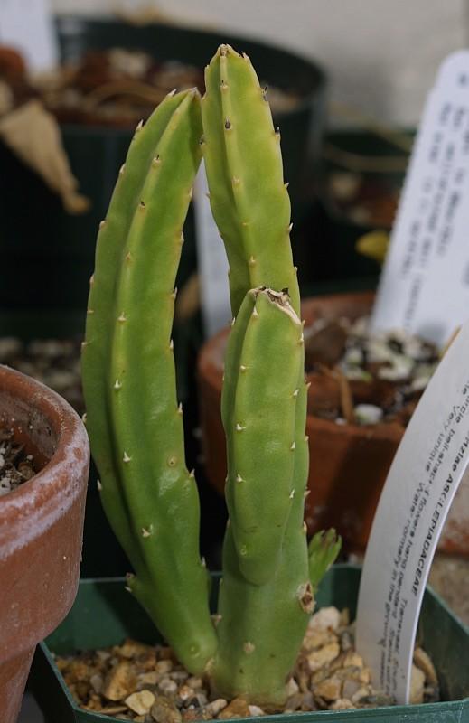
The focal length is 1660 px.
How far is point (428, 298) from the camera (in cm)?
44.1
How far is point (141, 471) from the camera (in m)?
0.317
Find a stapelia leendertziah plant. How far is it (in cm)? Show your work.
Position in the image: (245, 402)
Edges: (218, 50), (227, 696)
Size in the image = sqrt((227 - 218)^2 + (696 - 50)^2) = 646 px
Real size ≈ 12.0 cm
Depth = focal length * real size / size in the image = 1660 * 12.0 / 646 = 30.8 cm
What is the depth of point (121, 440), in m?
0.314
